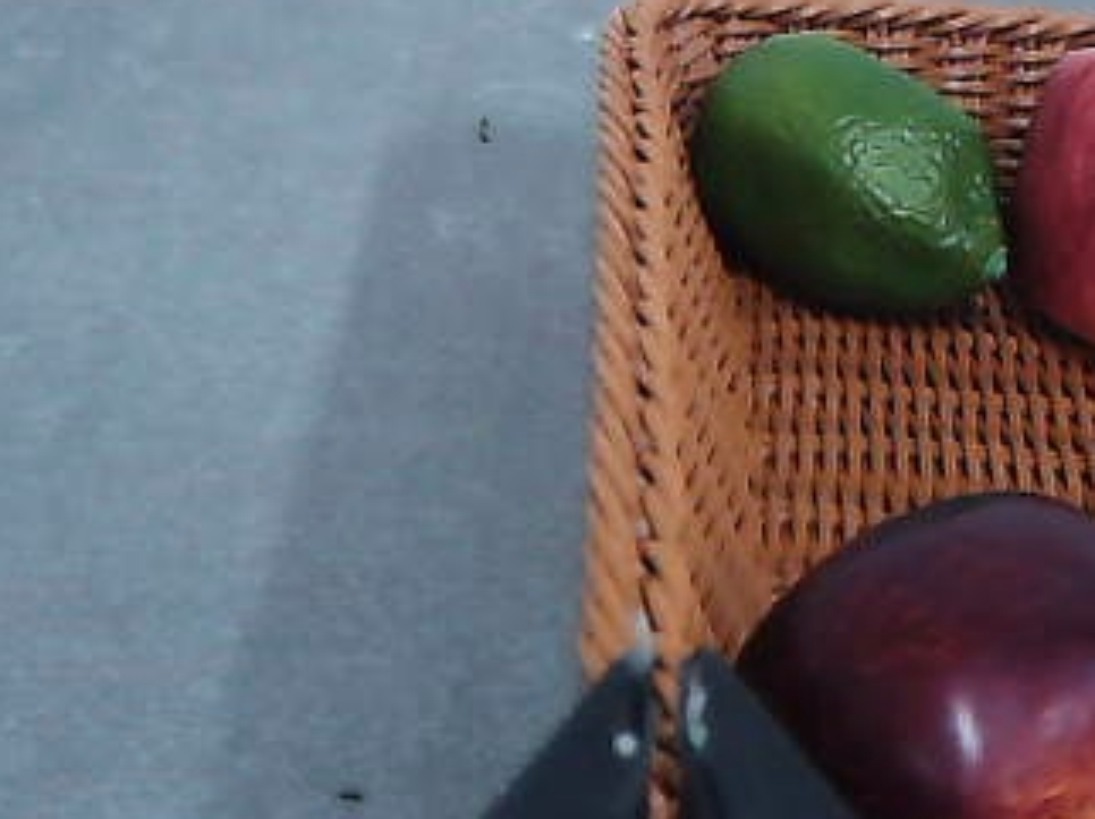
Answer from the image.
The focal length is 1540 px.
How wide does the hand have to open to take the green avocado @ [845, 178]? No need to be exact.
Roughly 8 centimeters
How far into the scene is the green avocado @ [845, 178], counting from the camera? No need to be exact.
Roughly 35 centimeters
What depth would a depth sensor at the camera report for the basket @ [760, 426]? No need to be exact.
Roughly 33 centimeters
